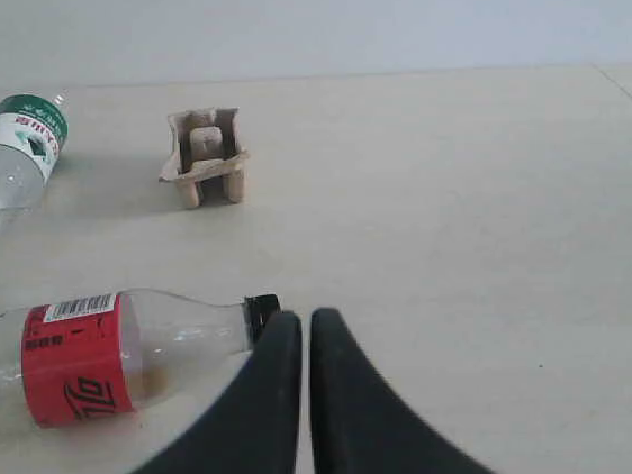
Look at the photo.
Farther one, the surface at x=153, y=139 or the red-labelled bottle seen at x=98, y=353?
The surface at x=153, y=139.

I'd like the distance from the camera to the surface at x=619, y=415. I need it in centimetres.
30.4 cm.

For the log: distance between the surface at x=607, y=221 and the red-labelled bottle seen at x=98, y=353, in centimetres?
37.3 cm.

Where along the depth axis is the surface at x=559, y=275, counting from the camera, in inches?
15.3 in.

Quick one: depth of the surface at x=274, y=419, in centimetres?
7.8 cm.

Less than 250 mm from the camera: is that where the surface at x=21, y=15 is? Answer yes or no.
No.

